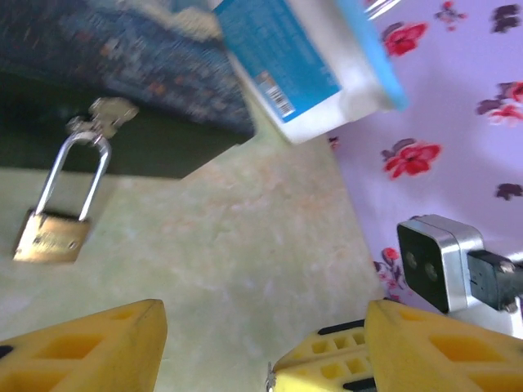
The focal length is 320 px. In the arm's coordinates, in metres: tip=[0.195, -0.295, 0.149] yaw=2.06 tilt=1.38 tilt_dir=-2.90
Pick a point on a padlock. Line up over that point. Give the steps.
Padlock: at (51, 237)
Going straight down, the gripper lands at: (48, 367)
Error right in the picture ≈ -0.033 m
Error up in the picture ≈ 0.051 m
Picture right, in the arm's axes = (cos(yaw), sin(yaw)) = (cos(2.06), sin(2.06)) = (-0.470, 0.883)
Picture up, in the arm's axes = (-sin(yaw), cos(yaw)) = (-0.883, -0.470)
Move = error right · picture right + error up · picture up = -0.033 · (-0.470, 0.883) + 0.051 · (-0.883, -0.470) = (-0.030, -0.053) m
Target = tip + move = (0.195, -0.295) + (-0.030, -0.053) = (0.165, -0.348) m
Distance to move = √((-0.030)² + (-0.053)²) = 0.061 m
Already lined up (within 0.02 m)? 0.061 ≥ 0.02, so no
